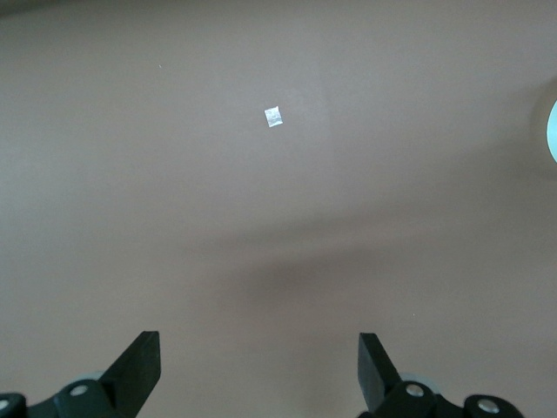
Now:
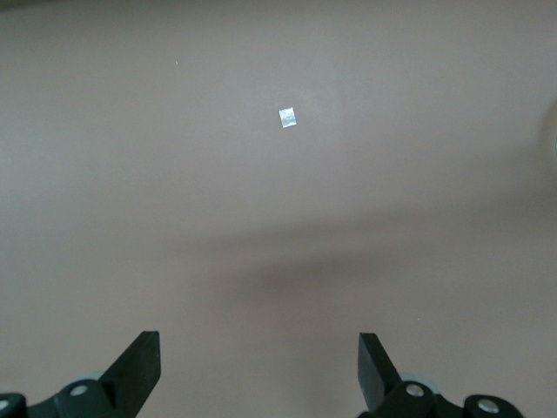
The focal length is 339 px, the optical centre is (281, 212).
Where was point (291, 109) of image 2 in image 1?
[276, 108]
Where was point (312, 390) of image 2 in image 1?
[311, 390]
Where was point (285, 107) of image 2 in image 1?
[271, 106]
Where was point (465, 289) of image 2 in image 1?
[460, 283]
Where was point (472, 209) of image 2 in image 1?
[464, 202]
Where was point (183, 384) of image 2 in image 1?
[181, 388]
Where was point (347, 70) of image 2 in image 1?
[331, 66]
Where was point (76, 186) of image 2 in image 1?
[65, 194]
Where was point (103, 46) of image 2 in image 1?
[86, 53]
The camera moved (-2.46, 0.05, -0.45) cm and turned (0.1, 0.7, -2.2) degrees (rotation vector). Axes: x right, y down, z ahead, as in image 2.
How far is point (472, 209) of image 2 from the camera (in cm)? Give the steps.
Same point in image 1: (464, 202)
Lens distortion: small
Corrected for the turn = (464, 202) rotated by (-0.1, -0.7, 2.2) degrees = (459, 210)
Shift in x = 459 - 472 = -13 px
Pixels from centre = 459 - 281 = 178 px
Depth = (focal length * move right - pixels from centre * move ahead) / shift = (339 * (-2.46) - 178 * (-0.45)) / (-13) = (-833.94 - (-80.1)) / (-13) = -753.84 / (-13) = 58.0 cm
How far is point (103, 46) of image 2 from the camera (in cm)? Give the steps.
Same point in image 1: (86, 53)
Lens distortion: small
Corrected for the turn = (86, 53) rotated by (-0.1, -0.7, 2.2) degrees = (87, 45)
Shift in x = 87 - 103 = -16 px
Pixels from centre = 87 - 281 = -194 px
Depth = (focal length * move right - pixels from centre * move ahead) / shift = (339 * (-2.46) - (-194) * (-0.45)) / (-16) = (-833.94 - 87.3) / (-16) = -921.24 / (-16) = 57.6 cm
